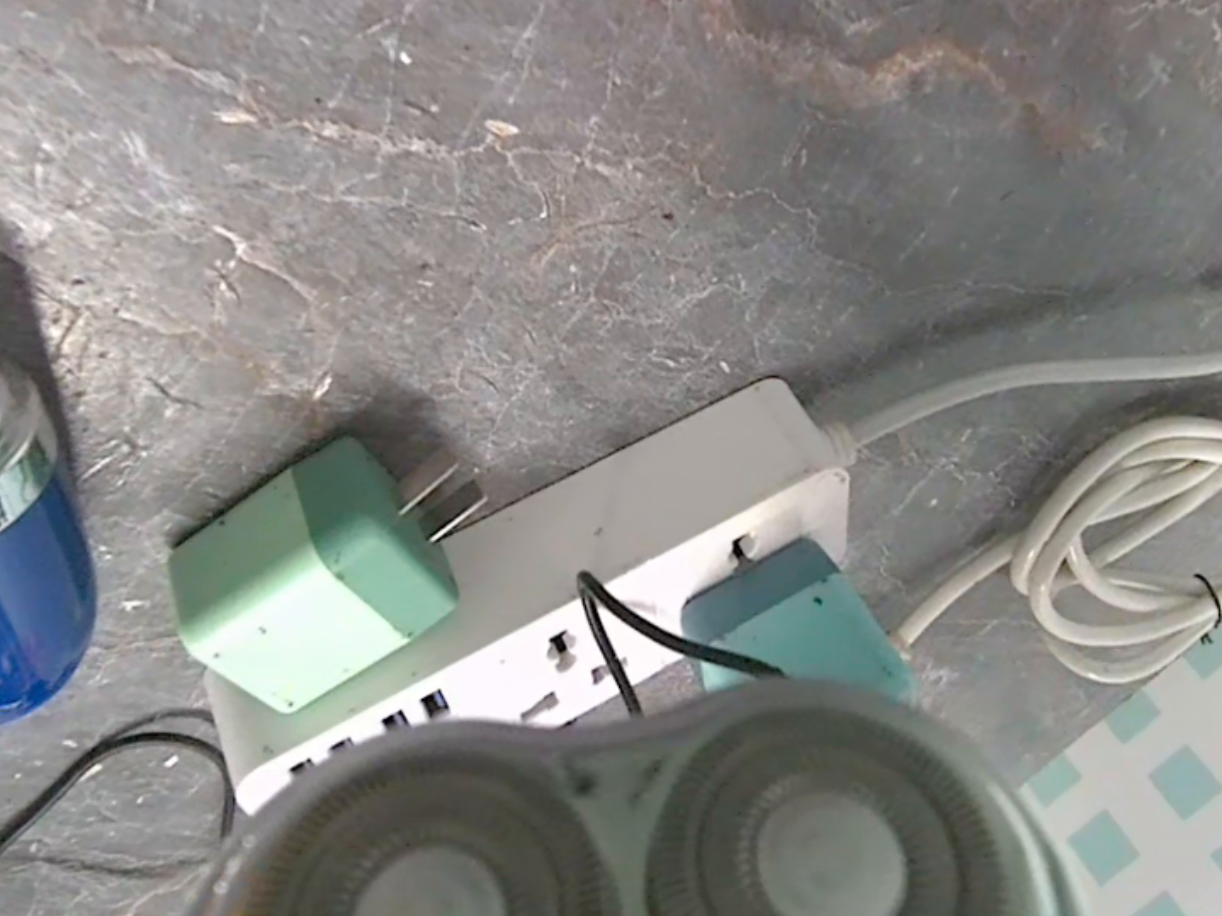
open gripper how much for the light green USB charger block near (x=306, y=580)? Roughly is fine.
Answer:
0.05 m
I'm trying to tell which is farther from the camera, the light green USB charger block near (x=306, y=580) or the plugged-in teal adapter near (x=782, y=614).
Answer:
The plugged-in teal adapter
